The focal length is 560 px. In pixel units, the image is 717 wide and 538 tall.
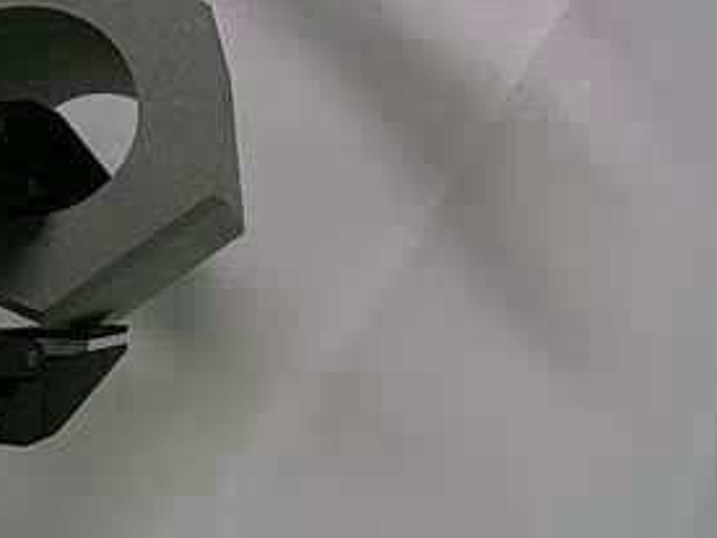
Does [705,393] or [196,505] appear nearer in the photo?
[196,505]

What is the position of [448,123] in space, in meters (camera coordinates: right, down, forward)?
(0.058, -0.094, 0.365)

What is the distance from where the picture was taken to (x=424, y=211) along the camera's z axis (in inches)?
13.39

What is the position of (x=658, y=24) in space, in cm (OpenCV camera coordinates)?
(27.0, -22.0, 50.5)

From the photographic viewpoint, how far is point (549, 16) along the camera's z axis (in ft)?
1.432

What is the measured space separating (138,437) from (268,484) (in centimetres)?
6.4

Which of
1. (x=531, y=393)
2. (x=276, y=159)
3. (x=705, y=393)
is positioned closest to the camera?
(x=276, y=159)

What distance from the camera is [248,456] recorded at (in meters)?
0.260

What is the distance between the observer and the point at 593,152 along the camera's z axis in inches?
16.74

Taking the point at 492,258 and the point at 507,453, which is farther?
the point at 492,258

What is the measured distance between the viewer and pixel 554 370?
0.361 metres

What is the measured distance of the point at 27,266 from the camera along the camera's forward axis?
0.128 m

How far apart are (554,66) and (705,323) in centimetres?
23.5

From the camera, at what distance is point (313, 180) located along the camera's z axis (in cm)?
30.9

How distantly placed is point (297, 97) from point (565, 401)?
25.0 centimetres

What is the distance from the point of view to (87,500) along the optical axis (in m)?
0.226

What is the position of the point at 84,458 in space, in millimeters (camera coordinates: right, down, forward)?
(-113, 78, 229)

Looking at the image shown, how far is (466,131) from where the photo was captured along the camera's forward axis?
14.59 inches

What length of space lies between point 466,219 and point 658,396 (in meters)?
0.197

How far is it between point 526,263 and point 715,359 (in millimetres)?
201

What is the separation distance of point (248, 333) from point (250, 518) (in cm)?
8.5

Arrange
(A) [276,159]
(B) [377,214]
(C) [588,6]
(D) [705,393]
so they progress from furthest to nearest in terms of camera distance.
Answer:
(C) [588,6]
(D) [705,393]
(B) [377,214]
(A) [276,159]

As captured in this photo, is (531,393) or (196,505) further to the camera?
(531,393)
